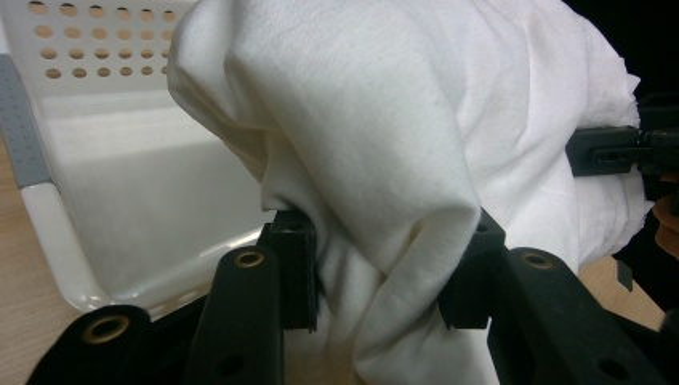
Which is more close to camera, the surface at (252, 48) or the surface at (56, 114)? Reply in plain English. Looks like the surface at (252, 48).
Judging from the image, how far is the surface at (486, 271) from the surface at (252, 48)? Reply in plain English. approx 7.0 cm
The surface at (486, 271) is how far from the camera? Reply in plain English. Depth: 7.8 cm.
